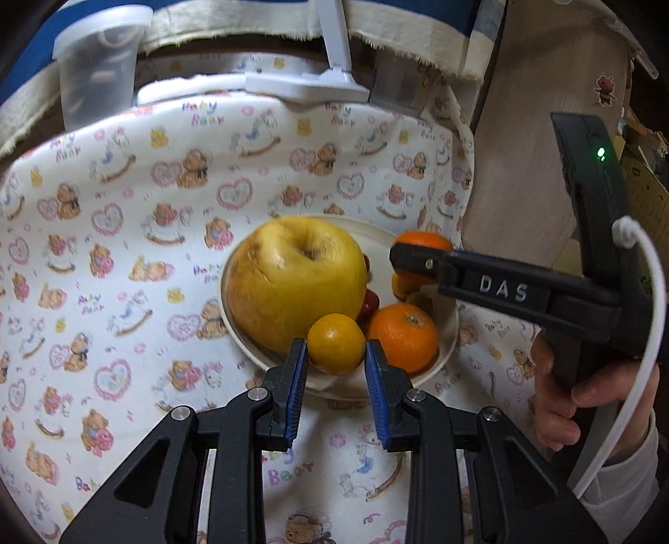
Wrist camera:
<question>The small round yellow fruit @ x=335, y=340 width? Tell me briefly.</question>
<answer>I'd put it at 27 millimetres.</answer>
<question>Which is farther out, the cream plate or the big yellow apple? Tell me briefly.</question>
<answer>The cream plate sits farther back.</answer>
